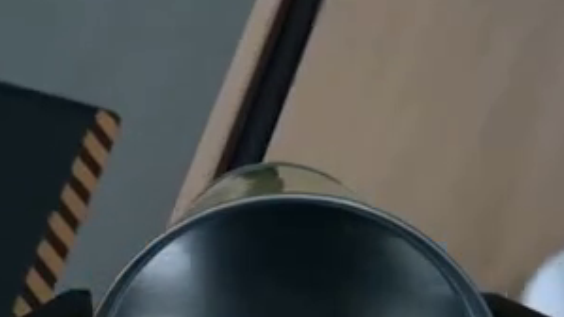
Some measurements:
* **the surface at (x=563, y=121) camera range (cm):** 32
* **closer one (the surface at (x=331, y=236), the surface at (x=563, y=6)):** surface at (x=331, y=236)
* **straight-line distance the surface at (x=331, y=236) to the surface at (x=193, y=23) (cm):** 143
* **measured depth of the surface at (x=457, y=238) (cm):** 30
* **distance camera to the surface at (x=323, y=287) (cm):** 10
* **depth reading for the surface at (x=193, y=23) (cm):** 147
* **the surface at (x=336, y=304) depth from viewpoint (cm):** 10
